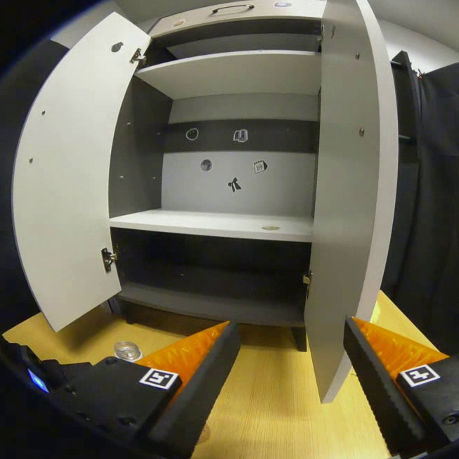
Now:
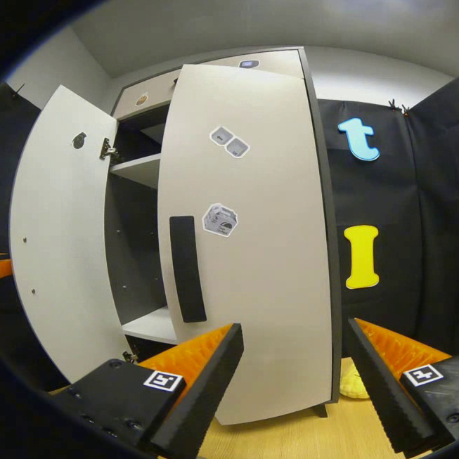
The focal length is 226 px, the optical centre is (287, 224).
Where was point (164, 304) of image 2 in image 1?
[157, 206]
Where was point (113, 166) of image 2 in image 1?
[138, 70]
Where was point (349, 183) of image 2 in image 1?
hidden
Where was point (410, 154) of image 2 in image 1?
[418, 111]
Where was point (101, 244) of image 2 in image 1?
[112, 132]
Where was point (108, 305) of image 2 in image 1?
[104, 192]
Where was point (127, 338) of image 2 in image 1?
[111, 231]
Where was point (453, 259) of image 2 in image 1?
[443, 211]
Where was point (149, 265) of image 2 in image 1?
[150, 164]
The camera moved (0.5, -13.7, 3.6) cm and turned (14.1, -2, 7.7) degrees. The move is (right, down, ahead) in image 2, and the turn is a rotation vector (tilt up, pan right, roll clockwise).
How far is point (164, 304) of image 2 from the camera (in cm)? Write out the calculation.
Same point in image 1: (157, 206)
Lens distortion: too large to triangulate
Depth: about 58.7 cm
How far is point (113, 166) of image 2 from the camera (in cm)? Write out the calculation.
Same point in image 1: (138, 70)
Lens distortion: too large to triangulate
Depth: about 41.3 cm
